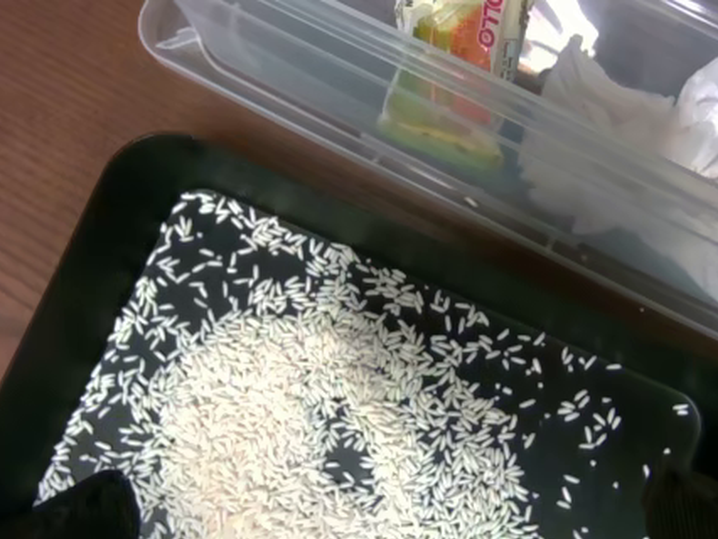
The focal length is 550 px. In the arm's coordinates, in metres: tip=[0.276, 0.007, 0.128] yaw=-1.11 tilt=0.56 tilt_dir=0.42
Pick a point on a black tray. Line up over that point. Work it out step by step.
Black tray: at (167, 165)
Going straight down, the gripper lands at: (374, 419)
Offset right in the image ≈ -0.084 m
Offset up in the image ≈ 0.101 m
Image right, in the arm's axes = (cos(yaw), sin(yaw)) = (cos(-1.11), sin(-1.11)) = (0.445, -0.896)
Image up, in the arm's axes = (-sin(yaw), cos(yaw)) = (0.896, 0.445)
Move = offset right × image right + offset up × image up = -0.084 × (0.445, -0.896) + 0.101 × (0.896, 0.445) = (0.053, 0.120) m
Goal = tip + move = (0.276, 0.007) + (0.053, 0.120) = (0.329, 0.127) m
Distance to move = √(0.053² + 0.120²) = 0.131 m
Lined up to begin with (within 0.02 m)? 0.131 ≥ 0.02, so no
